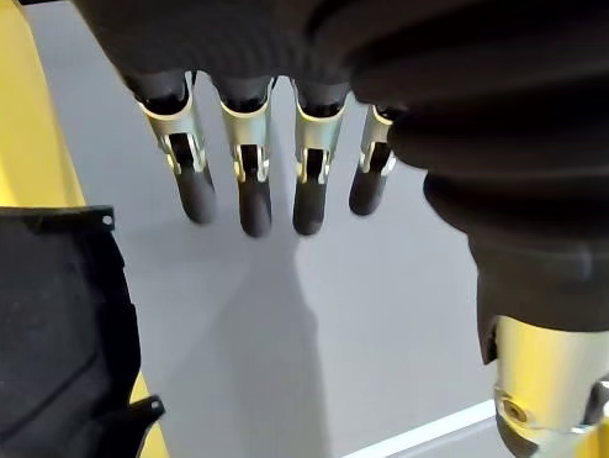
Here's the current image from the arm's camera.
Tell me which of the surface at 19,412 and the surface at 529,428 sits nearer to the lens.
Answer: the surface at 19,412
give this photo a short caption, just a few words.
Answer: robot hand over a grey surface
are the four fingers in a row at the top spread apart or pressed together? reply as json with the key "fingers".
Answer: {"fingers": "spread apart"}
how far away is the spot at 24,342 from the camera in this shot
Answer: 0.156 m
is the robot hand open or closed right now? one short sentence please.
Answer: the hand is open, with its fingers extended.
